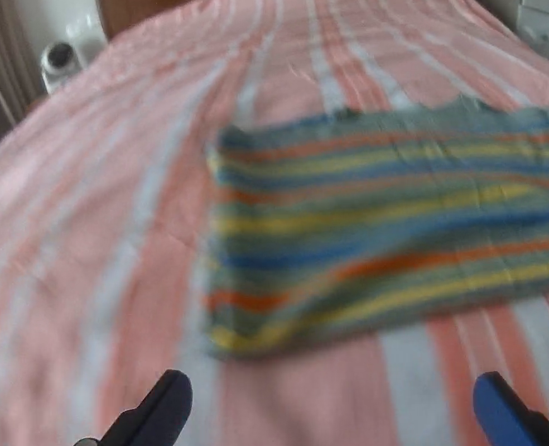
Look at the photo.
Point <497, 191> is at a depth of 22.8 centimeters.
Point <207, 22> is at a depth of 118.0 centimeters.
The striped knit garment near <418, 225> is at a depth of 20.9 centimeters.
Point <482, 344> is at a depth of 14.3 centimeters.
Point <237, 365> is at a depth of 16.3 centimeters.
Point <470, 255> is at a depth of 18.5 centimeters.
